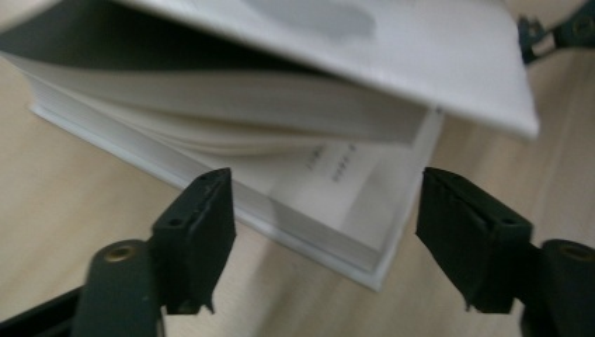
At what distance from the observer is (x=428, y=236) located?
89mm

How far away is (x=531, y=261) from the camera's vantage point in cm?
6.5

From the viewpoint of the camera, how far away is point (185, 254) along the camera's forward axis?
0.064 metres

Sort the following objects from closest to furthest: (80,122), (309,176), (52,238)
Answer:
(309,176) < (52,238) < (80,122)

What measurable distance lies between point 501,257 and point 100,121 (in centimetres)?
18.1

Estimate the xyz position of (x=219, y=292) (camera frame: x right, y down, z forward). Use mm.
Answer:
(-35, 55, 135)

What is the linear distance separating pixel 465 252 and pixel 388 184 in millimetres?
65

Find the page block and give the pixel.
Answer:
(330, 211)

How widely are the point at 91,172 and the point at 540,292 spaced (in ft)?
0.623

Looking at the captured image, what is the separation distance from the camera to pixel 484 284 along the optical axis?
0.221 ft

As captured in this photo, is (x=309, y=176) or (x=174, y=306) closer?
(x=174, y=306)

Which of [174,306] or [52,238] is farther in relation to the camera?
[52,238]

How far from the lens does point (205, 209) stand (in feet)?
0.235

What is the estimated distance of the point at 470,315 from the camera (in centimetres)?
12.5

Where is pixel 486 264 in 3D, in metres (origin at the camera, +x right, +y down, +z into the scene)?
(0.041, 0.021, 0.066)

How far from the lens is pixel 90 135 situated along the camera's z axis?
17.1cm

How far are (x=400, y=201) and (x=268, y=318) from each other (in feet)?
0.250

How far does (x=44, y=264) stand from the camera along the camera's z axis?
14.4cm
